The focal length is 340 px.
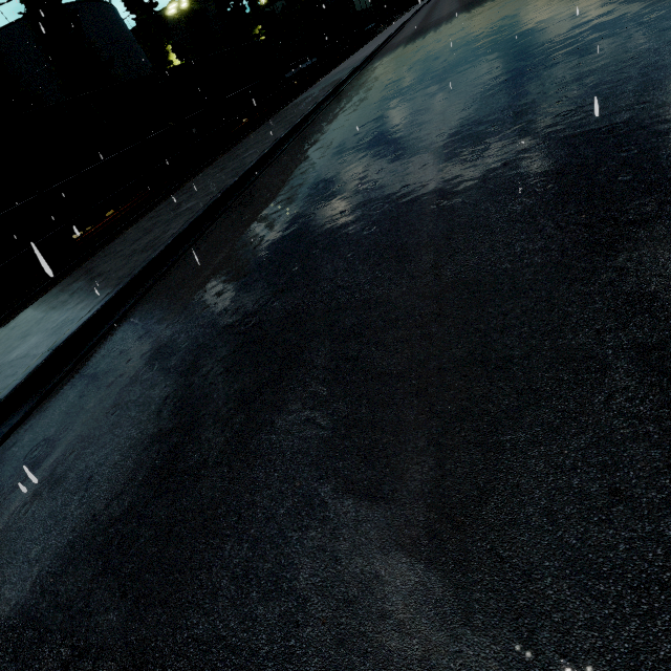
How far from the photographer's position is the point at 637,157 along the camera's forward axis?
2.93 meters

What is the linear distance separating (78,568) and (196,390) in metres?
1.50

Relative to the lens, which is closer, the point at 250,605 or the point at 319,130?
the point at 250,605

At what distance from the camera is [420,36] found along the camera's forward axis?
21750mm

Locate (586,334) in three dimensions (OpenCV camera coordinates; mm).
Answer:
(1457, -3, 1946)

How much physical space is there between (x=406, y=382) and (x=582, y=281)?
135 cm

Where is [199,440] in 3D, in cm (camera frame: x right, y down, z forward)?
(-110, 85, 272)

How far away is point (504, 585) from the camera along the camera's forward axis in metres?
1.33

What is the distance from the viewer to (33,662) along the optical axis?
196cm

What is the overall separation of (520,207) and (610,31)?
5.62 m

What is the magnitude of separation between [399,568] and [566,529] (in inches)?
28.3

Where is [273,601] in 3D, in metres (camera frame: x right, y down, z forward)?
(-0.31, 1.30, 1.64)

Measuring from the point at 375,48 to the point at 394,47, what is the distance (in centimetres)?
585

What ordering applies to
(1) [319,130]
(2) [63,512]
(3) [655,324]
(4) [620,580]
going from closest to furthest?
(4) [620,580], (3) [655,324], (2) [63,512], (1) [319,130]

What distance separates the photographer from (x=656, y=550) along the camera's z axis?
122 centimetres

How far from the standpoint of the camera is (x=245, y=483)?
2219mm

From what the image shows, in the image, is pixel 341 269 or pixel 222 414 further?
pixel 341 269

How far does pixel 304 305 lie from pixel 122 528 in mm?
2375

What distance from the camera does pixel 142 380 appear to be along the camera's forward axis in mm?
3910

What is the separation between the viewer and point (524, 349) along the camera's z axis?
2049 millimetres

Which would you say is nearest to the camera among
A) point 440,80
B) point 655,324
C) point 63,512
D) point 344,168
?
point 655,324

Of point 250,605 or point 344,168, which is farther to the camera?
point 344,168

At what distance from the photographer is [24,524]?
2.91m
